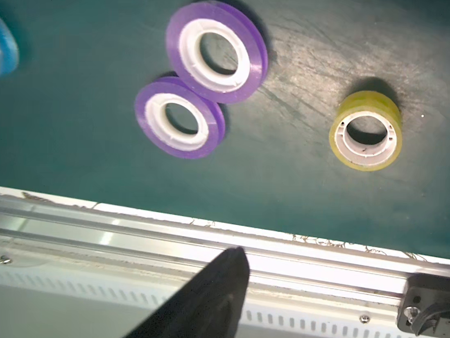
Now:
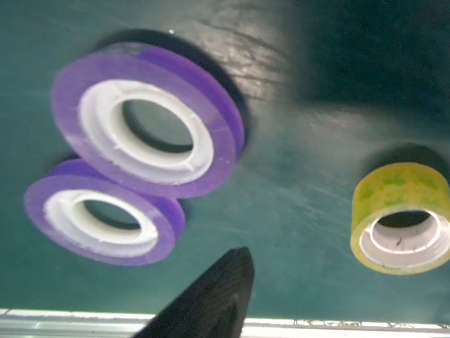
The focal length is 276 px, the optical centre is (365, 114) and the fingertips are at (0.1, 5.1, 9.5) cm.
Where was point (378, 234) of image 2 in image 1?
[349, 139]
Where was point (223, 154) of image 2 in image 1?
[254, 72]
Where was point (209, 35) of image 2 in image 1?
out of view
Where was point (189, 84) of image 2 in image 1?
[241, 24]
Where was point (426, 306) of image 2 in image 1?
[392, 233]
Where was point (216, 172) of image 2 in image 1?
[249, 84]
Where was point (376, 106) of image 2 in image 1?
[349, 48]
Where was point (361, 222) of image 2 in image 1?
[336, 122]
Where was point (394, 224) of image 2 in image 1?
[361, 140]
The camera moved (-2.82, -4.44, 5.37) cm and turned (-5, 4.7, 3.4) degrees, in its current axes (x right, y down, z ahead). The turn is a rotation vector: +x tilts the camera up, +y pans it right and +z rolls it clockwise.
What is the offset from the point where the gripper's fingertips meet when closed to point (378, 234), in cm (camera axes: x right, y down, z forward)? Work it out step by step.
In image 1: (349, 139)
Lens distortion: small
Without the rotation = (349, 139) rotated by (5, -4.7, -3.4) degrees = (327, 117)
Parallax in y = 117 - 234 = -117 px
Pixels from centre = 117 - 114 = 3 px
Depth = (focal length × move down - pixels from centre × move ahead) / parallax = (276 × (-4.44) - 3 × 5.37) / (-117) = (-1225.44 - 16.11) / (-117) = -1241.55 / (-117) = 10.6 cm
Right of the camera ≈ 0.5 cm
Down from the camera ≈ 4.3 cm
From the fingertips = (right, down, depth) - fingertips = (0.5, 4.3, 10.6) - (0.1, 5.1, 9.5) = (0.4, -0.8, 1.1) cm
Is that point where the fingertips would close? maybe
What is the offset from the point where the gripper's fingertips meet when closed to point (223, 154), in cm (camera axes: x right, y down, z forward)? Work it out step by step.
In image 1: (254, 72)
Lens distortion: small
Without the rotation = (254, 72) rotated by (5, -4.7, -3.4) degrees = (221, 53)
Parallax in y = 53 - 154 = -101 px
Pixels from centre = 53 - 114 = -61 px
Depth = (focal length × move down - pixels from centre × move ahead) / parallax = (276 × (-4.44) - (-61) × 5.37) / (-101) = (-1225.44 - (-327.57)) / (-101) = -897.87 / (-101) = 8.9 cm
Right of the camera = (x - centre x) × depth / focal length = (223 - 365) × 8.9 / 276 = -4.6 cm
Down from the camera = (y - centre y) × depth / focal length = (154 - 114) × 8.9 / 276 = 1.3 cm
From the fingertips = (right, down, depth) - fingertips = (-4.6, 1.3, 8.9) - (0.1, 5.1, 9.5) = (-4.7, -3.8, -0.6) cm
Is that point where the fingertips would close? no
